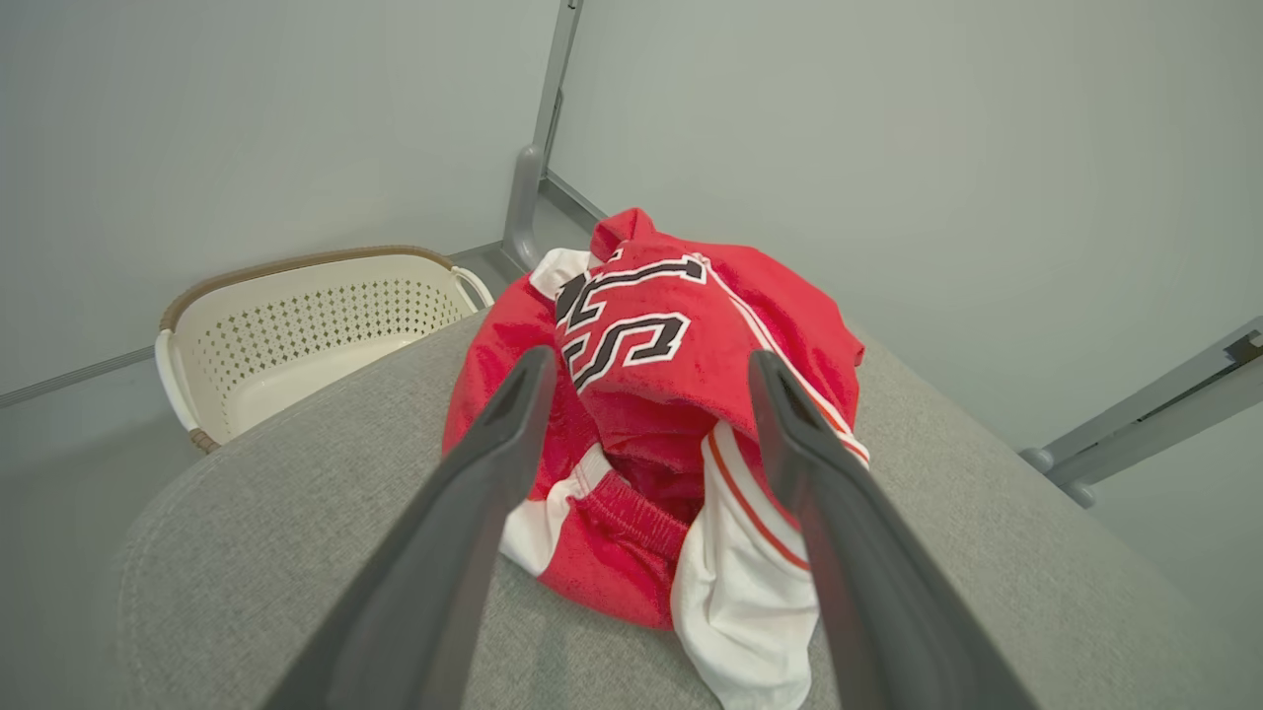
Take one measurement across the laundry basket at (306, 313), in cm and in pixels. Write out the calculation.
Actual span ~ 30.7 cm
Edges: (163, 389), (429, 249)
Apparent span = sqrt((429 - 163)**2 + (389 - 249)**2) = 301 px
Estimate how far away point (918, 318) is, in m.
0.670
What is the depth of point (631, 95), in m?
0.800
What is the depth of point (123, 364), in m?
0.471
